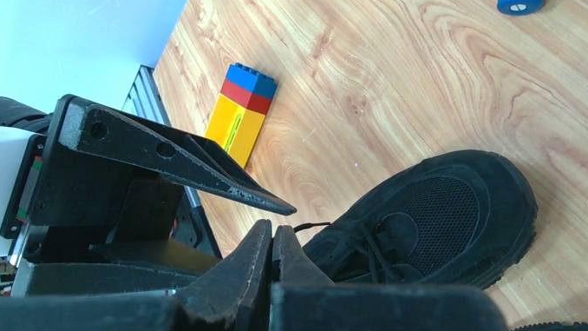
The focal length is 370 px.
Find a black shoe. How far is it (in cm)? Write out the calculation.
Pixel: (437, 228)
Opposite edges: (345, 213), (533, 221)
Apparent size = √((533 − 345)² + (221 − 213)²) = 188 px
Real size ≈ 12.3 cm
Distance = focal length × real size / apparent size = 370 × 12.3 / 188 = 24.2 cm
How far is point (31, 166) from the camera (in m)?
0.168
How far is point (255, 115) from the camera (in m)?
0.446
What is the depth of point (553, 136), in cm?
24.5
